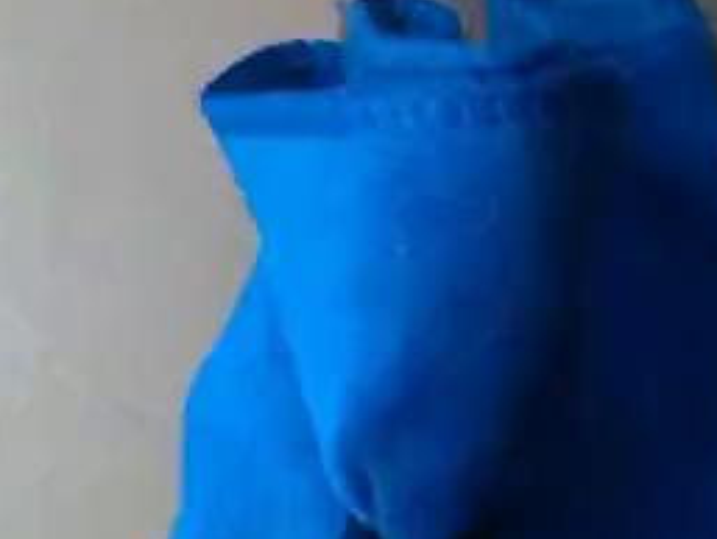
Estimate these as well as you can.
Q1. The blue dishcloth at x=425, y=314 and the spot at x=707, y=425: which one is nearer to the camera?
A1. The blue dishcloth at x=425, y=314 is nearer.

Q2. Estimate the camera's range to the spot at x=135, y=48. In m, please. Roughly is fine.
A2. 0.20 m or so.

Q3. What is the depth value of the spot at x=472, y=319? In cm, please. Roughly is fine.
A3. Roughly 14 cm from the viewpoint.

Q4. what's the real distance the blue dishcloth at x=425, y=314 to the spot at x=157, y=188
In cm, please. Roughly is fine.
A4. They're about 8 cm apart.

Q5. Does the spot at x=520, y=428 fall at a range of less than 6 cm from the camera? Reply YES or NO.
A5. NO

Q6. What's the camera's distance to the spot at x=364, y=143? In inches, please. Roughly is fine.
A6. 5 in.

